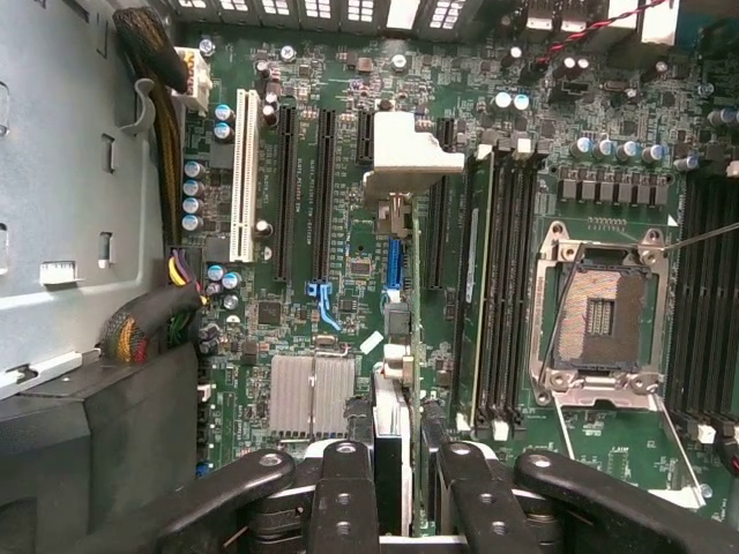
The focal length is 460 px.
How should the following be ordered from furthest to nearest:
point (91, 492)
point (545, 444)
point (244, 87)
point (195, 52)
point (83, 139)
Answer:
point (545, 444)
point (244, 87)
point (195, 52)
point (83, 139)
point (91, 492)

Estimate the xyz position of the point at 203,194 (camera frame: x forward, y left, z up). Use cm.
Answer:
(23.7, 8.6, 4.6)

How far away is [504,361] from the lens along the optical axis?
24.8cm

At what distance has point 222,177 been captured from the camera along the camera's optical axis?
23.8 centimetres

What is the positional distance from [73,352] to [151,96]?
115 millimetres

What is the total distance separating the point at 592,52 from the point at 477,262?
13.3 centimetres

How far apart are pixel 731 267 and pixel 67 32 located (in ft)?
1.089

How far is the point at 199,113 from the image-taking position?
233 mm

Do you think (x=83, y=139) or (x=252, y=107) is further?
(x=252, y=107)

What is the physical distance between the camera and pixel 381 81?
0.787 ft

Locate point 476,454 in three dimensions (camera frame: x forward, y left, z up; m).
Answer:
(0.110, -0.026, -0.042)

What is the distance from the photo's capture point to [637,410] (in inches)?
10.03

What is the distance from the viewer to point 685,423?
0.801 feet

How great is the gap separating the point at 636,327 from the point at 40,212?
0.923 ft

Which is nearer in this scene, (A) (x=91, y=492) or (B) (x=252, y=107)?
(A) (x=91, y=492)

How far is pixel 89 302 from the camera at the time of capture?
0.560 feet

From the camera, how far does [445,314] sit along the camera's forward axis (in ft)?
0.817

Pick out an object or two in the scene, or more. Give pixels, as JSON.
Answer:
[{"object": "gpu", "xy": [393, 421]}]
